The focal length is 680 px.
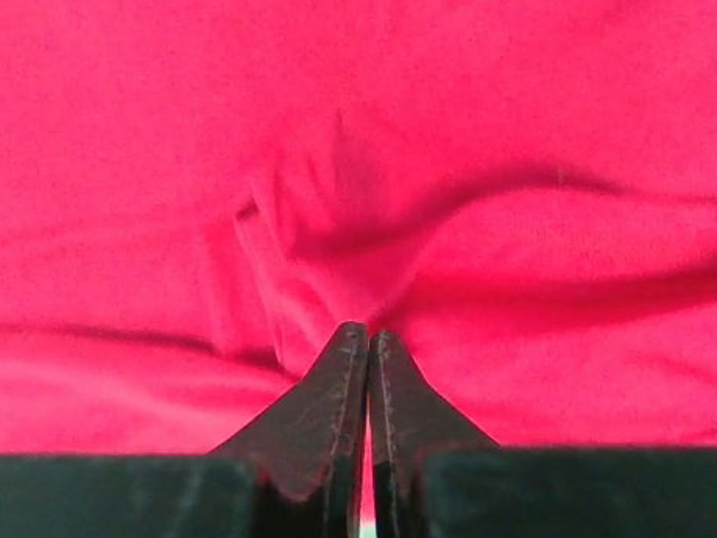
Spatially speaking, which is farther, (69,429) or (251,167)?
(69,429)

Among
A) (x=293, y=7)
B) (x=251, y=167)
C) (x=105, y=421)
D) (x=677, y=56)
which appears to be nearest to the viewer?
(x=677, y=56)

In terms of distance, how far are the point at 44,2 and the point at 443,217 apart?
0.154m

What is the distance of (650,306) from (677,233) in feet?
0.084

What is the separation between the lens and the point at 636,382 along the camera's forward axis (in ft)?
0.773

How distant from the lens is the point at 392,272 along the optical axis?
0.759 feet

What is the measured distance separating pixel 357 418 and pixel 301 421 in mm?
17

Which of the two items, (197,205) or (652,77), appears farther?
(197,205)

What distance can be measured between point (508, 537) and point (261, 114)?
21.2 cm

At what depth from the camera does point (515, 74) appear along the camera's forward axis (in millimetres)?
208

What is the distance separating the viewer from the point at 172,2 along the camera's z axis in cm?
22.1

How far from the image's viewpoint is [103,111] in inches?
9.45

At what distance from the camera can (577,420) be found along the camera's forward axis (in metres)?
0.244

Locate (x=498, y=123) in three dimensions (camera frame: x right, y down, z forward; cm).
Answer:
(4.5, -4.6, 21.4)

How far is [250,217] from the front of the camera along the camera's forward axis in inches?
9.58

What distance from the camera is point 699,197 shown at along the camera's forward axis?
8.05 inches

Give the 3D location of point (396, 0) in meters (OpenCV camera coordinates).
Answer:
(0.012, -0.084, 0.209)

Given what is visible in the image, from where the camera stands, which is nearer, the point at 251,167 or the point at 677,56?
the point at 677,56

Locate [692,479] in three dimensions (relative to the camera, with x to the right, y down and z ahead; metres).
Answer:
(0.017, 0.011, 0.033)

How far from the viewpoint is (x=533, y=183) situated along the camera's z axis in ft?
0.713

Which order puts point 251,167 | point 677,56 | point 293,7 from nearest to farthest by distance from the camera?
point 677,56 < point 293,7 < point 251,167

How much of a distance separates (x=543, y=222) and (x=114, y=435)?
201 millimetres

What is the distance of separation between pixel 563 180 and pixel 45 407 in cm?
23.3
